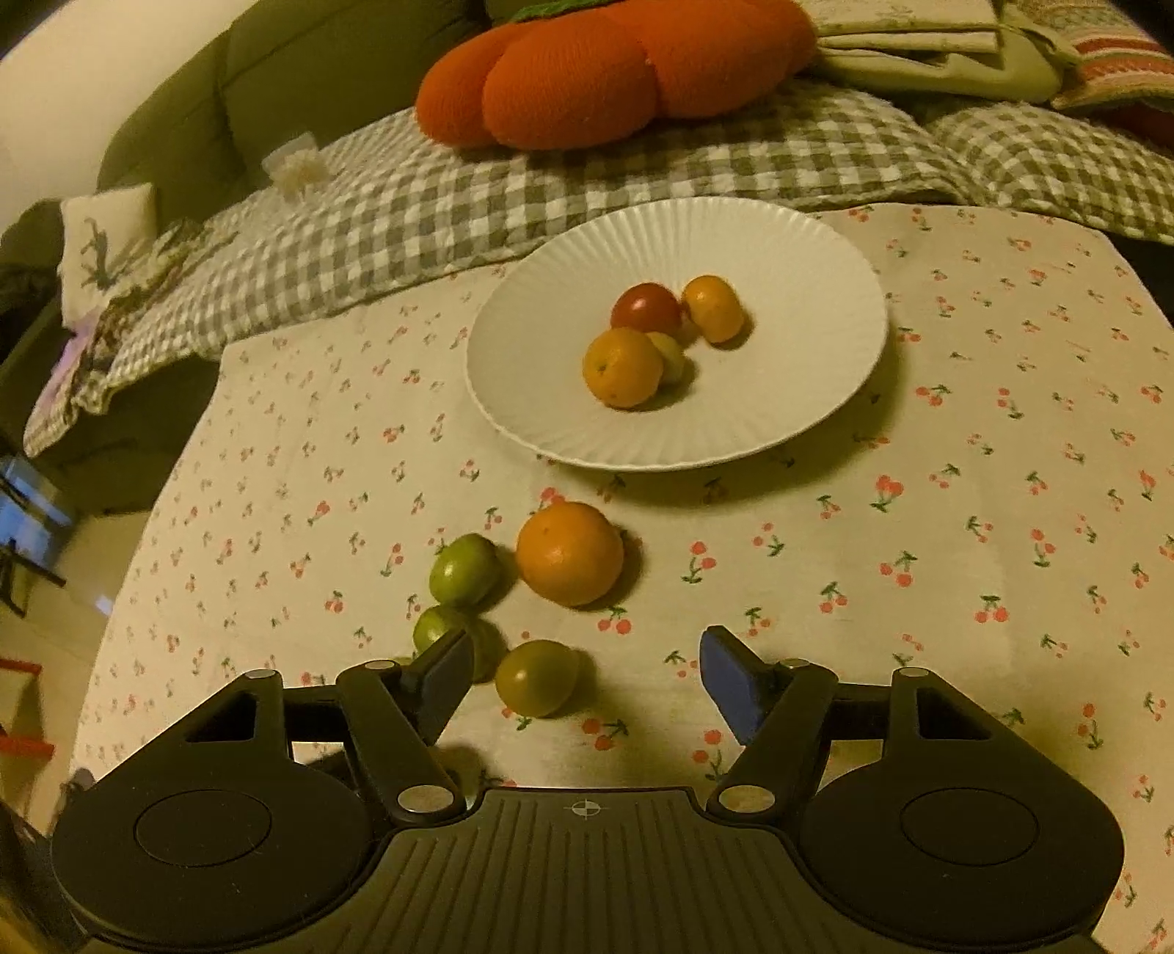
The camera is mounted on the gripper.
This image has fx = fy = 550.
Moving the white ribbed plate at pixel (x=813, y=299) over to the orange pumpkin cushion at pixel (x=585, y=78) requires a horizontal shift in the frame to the left.
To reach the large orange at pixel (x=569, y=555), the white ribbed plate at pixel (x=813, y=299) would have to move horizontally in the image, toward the left.
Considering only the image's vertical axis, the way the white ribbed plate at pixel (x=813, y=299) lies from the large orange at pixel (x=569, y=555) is up.
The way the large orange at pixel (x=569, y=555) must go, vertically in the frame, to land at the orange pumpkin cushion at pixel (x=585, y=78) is up.
